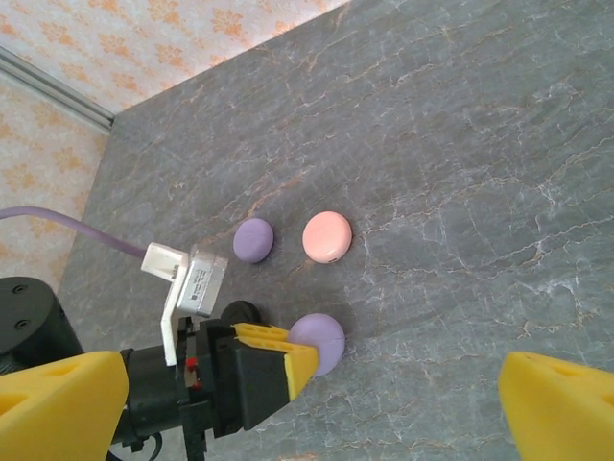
For this image, determine the depth of the spot at pixel (480, 139). Use cm.
31.5 centimetres.
Distance, the spot at pixel (586, 48) to the spot at pixel (200, 303), in cm?
34.7 centimetres.
how far away is the spot at pixel (148, 416) from the camera in this shot
Use cm.
23.8 centimetres.
What distance is the spot at pixel (292, 64) from the camera at, in cm?
49.8 centimetres.
